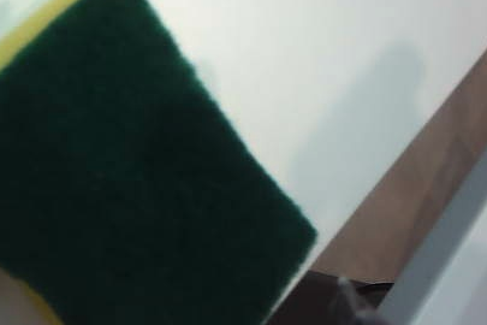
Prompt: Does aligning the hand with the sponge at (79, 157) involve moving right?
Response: no

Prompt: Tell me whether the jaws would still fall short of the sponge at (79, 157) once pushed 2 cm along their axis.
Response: yes

